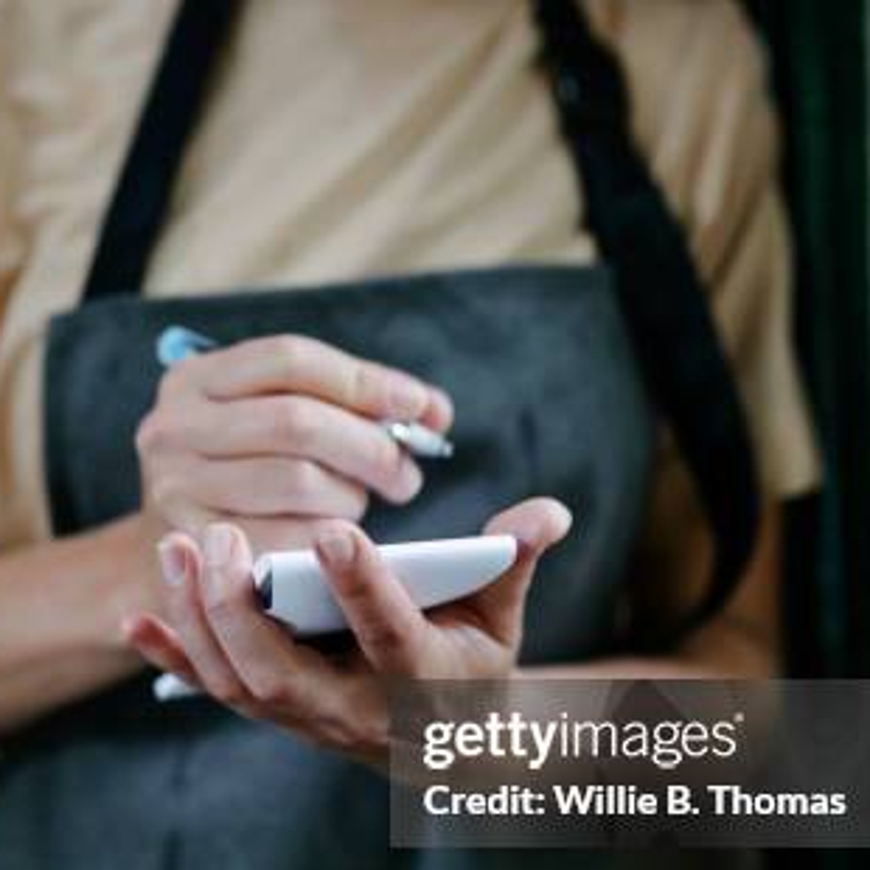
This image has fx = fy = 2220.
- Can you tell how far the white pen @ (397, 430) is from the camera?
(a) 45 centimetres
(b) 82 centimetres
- (b)
